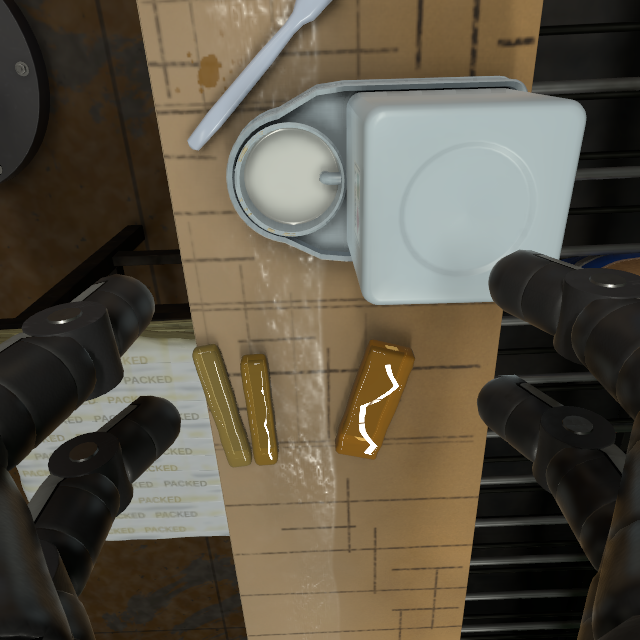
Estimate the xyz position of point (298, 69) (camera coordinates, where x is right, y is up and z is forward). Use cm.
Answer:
(-1.4, 16.1, 32.3)

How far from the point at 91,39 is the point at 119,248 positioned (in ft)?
1.36

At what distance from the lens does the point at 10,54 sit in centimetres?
96.5

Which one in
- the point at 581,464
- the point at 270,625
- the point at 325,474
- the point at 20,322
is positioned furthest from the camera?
the point at 20,322

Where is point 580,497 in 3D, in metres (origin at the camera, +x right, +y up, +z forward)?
(0.054, -0.037, 0.104)

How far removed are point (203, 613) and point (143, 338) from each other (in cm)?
154.4

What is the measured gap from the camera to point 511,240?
0.813 ft

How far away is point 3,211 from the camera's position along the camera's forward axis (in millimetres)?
1145

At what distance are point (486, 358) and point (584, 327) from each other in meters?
0.34

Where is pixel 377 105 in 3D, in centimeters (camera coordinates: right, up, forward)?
(2.6, 9.6, 22.4)

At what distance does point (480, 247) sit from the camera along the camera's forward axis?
0.817 ft

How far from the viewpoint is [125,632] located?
1.83 metres

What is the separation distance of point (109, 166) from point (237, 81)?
2.972ft

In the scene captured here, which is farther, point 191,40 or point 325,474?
point 325,474

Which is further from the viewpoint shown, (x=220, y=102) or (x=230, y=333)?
(x=230, y=333)

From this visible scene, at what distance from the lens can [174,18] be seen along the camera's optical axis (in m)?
0.31

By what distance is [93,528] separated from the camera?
4.19 inches

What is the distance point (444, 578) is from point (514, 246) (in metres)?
0.43

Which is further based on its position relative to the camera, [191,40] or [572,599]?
[572,599]

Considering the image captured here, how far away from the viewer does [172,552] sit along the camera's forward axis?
1.65m

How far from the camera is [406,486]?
0.48 meters

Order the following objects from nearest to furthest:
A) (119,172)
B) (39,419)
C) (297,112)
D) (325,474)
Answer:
(39,419) < (297,112) < (325,474) < (119,172)

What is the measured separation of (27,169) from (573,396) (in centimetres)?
121.1
